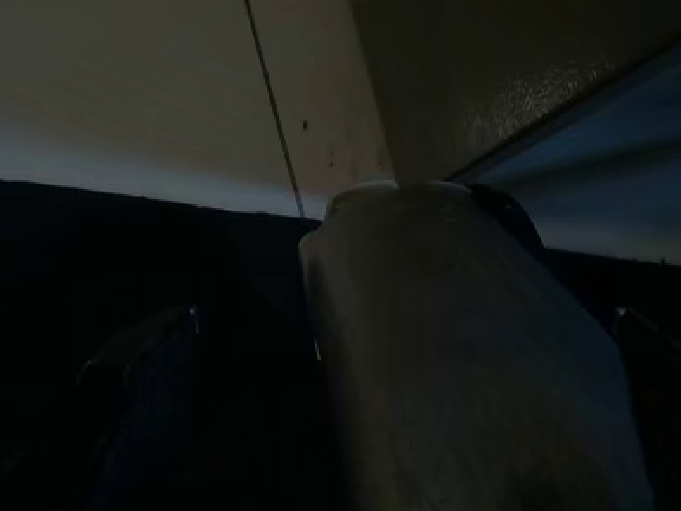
Input: In three-dimensional space, how far apart are pixel (16, 4) and pixel (84, 92) (cm)? Leave out the unit.
Output: 8.3
Input: Is it more than 22 centimetres from the camera to pixel (16, 4)? (yes/no)
Output: Yes.
Input: In this picture, how far from the camera is pixel (219, 19) (cm)? Leave out the unit.
Output: 53.8
Input: Can you tell if pixel (113, 196) is closer to the camera than pixel (541, 94)? (yes/no)
Output: No.
Input: Tell me which of pixel (84, 92) and pixel (626, 68) sits nearer to the lens.
Output: pixel (626, 68)
